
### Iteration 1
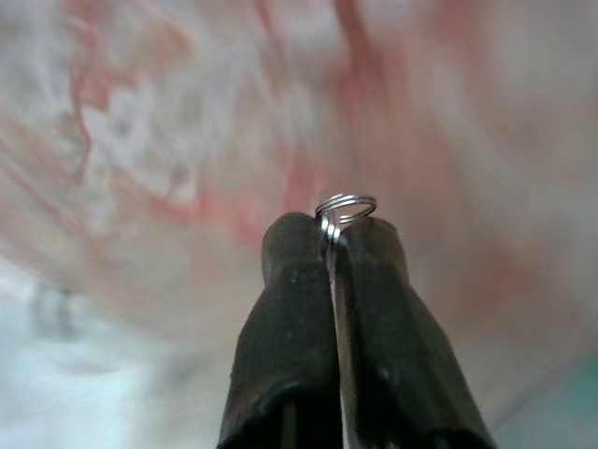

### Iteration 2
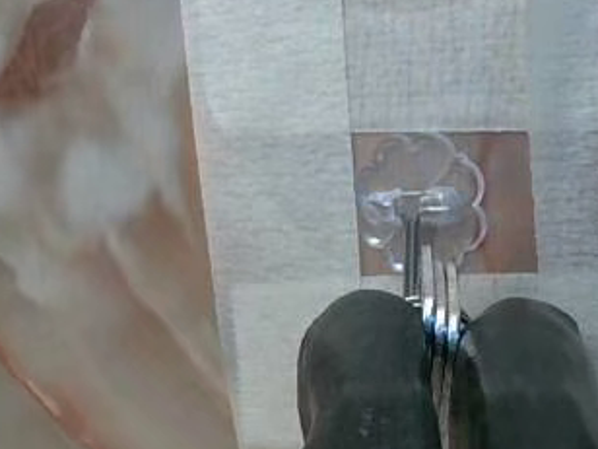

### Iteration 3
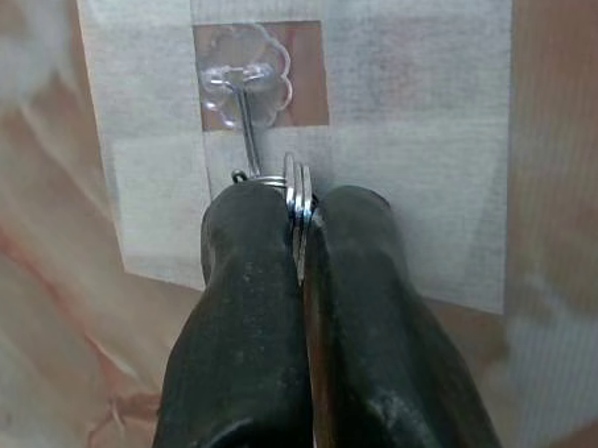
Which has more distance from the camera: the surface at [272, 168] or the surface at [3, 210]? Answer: the surface at [3, 210]
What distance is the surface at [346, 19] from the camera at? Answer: 10.6 cm
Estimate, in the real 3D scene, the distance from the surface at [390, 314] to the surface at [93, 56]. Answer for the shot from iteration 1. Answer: 21.6 cm
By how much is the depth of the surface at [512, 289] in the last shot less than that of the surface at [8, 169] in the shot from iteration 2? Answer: 7.9 cm
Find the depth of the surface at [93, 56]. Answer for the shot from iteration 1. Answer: 20.1 cm
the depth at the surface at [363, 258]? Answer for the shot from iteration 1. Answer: 7.4 cm
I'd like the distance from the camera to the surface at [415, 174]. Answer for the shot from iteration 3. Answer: 11.3 cm
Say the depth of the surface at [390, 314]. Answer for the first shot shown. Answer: 6.1 cm
